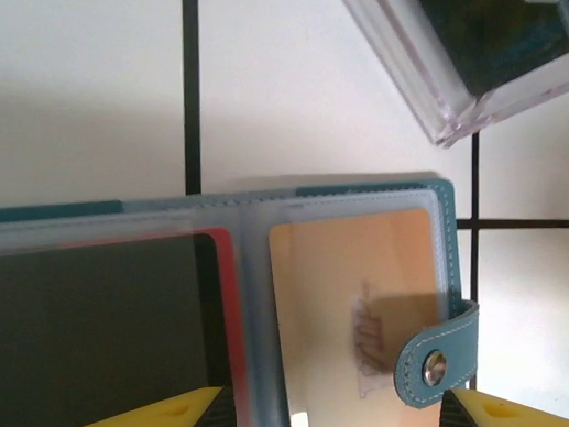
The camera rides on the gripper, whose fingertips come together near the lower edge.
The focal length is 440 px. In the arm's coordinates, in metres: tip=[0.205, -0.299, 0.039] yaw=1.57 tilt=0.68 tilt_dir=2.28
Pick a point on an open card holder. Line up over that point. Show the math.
Open card holder: pixel (456, 331)
Going straight down, the gripper lands at: (291, 379)
Offset right in the image ≈ 0.047 m
Offset up in the image ≈ 0.009 m
Image right, in the arm's axes = (cos(yaw), sin(yaw)) = (cos(1.57), sin(1.57)) = (0.001, 1.000)
Image up, in the arm's axes = (-sin(yaw), cos(yaw)) = (-1.000, 0.001)
Move = offset right * image right + offset up * image up = 0.047 * (0.001, 1.000) + 0.009 * (-1.000, 0.001) = (-0.009, 0.047) m
Target = tip + move = (0.205, -0.299) + (-0.009, 0.047) = (0.196, -0.252) m
Distance to move = sqrt((-0.009)^2 + 0.047^2) = 0.048 m
Lined up to begin with (within 0.02 m)? 0.048 >= 0.02, so no
